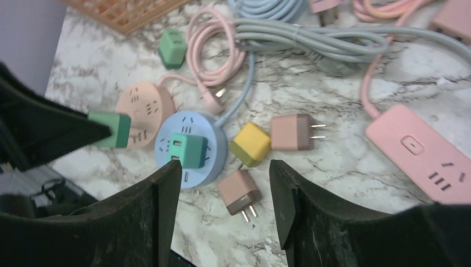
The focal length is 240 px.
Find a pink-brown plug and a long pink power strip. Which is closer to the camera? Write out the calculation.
Pink-brown plug: pixel (240, 192), depth ~ 29.2 cm
Long pink power strip: pixel (422, 151), depth ~ 21.4 cm
Compare the depths: 21.4 < 29.2
Closer to the camera: long pink power strip
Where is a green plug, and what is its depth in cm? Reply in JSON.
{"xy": [121, 131], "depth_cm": 28.8}
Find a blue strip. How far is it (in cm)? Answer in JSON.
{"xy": [217, 150], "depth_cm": 30.8}
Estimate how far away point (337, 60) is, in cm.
25.1
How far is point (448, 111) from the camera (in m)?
0.231
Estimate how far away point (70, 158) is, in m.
0.500
